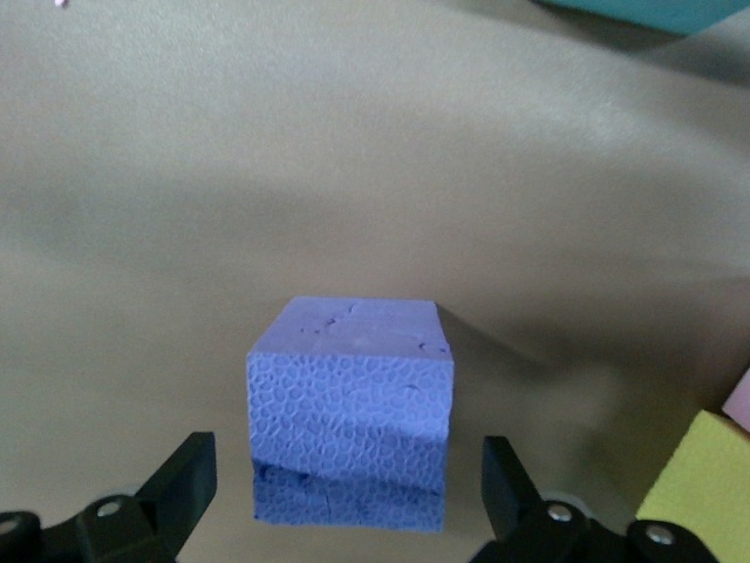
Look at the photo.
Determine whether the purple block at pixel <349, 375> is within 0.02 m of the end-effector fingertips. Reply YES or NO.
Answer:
NO
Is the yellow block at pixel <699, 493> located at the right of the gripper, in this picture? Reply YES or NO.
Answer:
YES
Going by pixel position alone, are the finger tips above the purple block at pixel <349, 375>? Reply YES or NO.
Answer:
NO
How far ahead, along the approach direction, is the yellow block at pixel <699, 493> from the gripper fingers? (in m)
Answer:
0.011 m
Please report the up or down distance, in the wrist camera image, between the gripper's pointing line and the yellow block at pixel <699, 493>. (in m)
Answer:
down: 0.020 m
